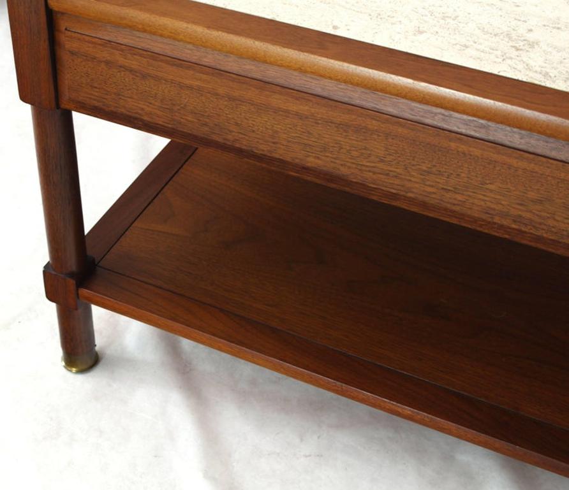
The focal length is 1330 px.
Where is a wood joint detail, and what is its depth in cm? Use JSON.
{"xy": [65, 285], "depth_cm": 138.1}
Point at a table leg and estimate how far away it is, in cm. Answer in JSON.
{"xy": [64, 226], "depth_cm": 133.7}
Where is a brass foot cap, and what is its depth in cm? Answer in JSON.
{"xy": [80, 361], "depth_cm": 147.4}
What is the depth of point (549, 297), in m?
1.437
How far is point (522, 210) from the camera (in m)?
1.128
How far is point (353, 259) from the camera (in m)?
1.450
